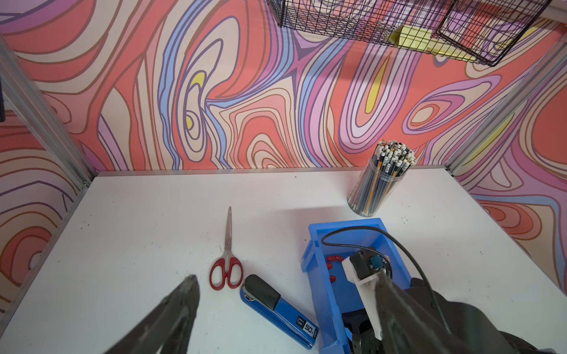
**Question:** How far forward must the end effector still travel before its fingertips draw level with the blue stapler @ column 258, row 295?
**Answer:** Close to 14.4 cm.

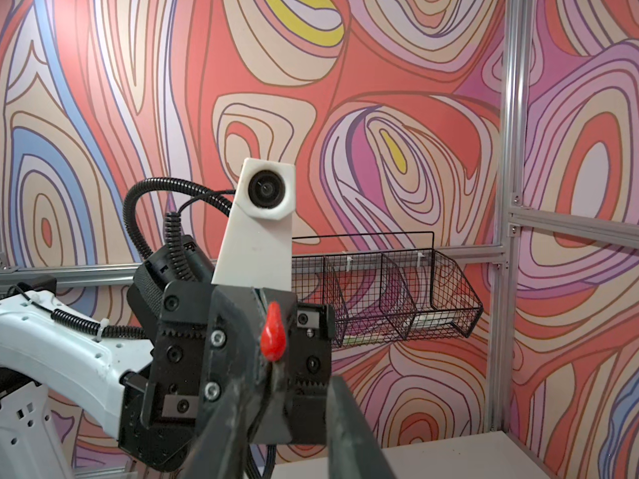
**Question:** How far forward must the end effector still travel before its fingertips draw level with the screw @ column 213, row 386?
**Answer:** Close to 4.4 cm.

